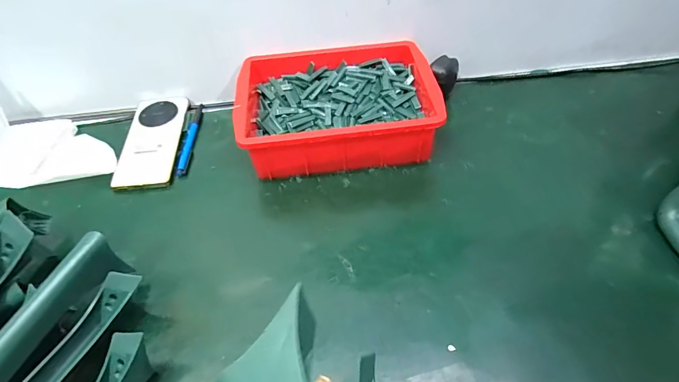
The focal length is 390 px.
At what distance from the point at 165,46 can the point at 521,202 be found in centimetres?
64.0

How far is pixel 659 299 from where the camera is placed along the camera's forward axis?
36.8 cm

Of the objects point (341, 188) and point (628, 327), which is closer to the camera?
point (628, 327)

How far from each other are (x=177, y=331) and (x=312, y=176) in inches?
9.07

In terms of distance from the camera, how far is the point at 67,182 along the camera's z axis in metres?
0.499

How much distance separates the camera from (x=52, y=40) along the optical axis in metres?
0.585

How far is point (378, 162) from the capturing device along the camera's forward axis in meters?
0.488

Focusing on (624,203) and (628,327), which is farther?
(624,203)

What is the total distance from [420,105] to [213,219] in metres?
0.299

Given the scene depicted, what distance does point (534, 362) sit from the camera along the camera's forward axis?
338 mm

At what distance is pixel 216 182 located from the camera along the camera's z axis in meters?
0.497

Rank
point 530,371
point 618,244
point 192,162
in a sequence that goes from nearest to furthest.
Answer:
point 530,371
point 618,244
point 192,162

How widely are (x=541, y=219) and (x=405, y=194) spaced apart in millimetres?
150

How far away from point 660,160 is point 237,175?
1.683 feet

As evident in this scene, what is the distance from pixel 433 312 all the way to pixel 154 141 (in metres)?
0.418

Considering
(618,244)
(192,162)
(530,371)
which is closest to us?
(530,371)

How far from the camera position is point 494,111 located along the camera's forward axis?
0.548m

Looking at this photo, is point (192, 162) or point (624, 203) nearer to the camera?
point (624, 203)

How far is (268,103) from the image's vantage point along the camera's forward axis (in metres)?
0.546

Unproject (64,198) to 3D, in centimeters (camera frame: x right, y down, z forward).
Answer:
(-34.2, 0.9, 48.3)

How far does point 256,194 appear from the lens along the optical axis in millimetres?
482

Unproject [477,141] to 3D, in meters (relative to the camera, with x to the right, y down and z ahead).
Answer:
(0.182, -0.065, 0.513)

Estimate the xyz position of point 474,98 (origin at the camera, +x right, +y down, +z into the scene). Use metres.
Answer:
(0.198, -0.136, 0.568)
